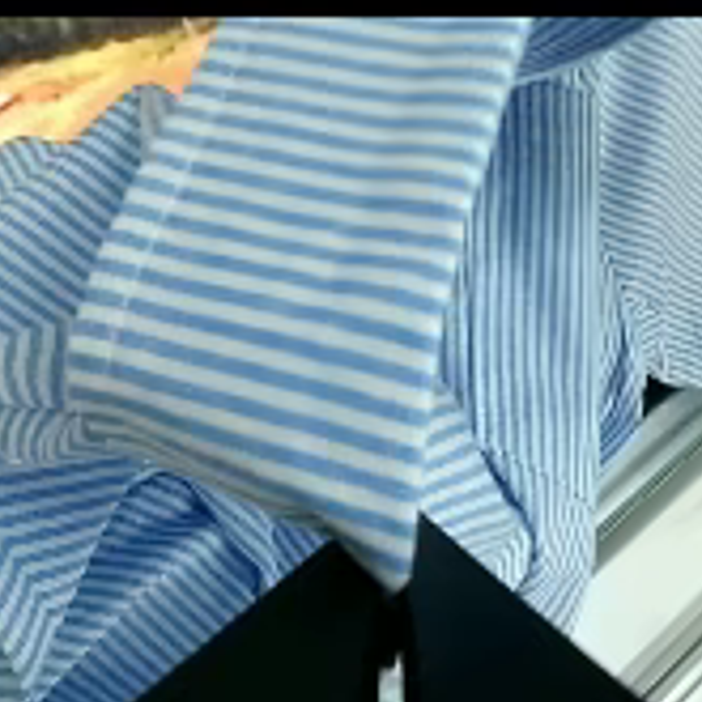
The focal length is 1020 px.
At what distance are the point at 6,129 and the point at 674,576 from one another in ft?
1.195

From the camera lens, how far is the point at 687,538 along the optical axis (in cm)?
49.0

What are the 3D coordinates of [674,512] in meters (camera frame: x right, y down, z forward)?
(0.154, 0.077, 0.482)

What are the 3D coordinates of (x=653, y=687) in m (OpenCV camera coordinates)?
(0.145, 0.161, 0.483)

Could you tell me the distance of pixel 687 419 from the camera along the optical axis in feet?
1.569

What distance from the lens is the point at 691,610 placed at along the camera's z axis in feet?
1.626

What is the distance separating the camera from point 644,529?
0.472 meters

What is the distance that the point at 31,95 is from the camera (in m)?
0.288

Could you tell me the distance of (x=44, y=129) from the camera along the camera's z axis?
292 millimetres

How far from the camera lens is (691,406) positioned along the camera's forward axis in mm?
478

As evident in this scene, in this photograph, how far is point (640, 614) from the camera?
1.566 ft

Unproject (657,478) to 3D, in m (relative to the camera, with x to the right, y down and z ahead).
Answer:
(0.143, 0.060, 0.474)

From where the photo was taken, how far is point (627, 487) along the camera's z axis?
1.520 feet
